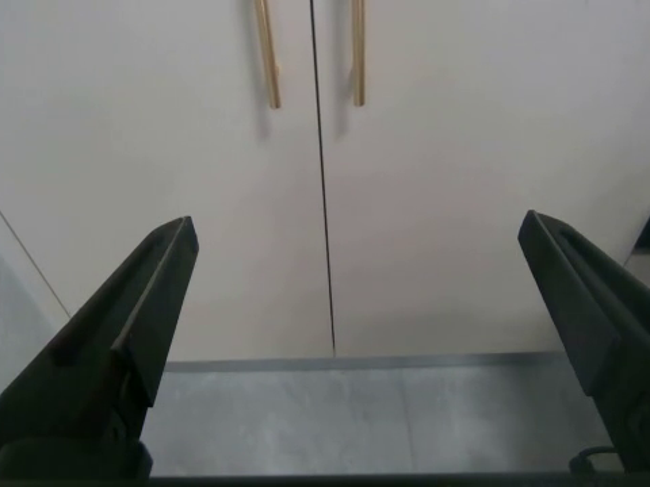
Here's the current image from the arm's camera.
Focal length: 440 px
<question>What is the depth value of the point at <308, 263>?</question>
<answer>537 mm</answer>
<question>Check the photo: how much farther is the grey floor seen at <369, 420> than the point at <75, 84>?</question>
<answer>322 mm</answer>
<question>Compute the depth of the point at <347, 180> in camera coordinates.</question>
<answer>456 mm</answer>
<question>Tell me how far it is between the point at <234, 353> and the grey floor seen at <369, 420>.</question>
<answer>243 mm</answer>
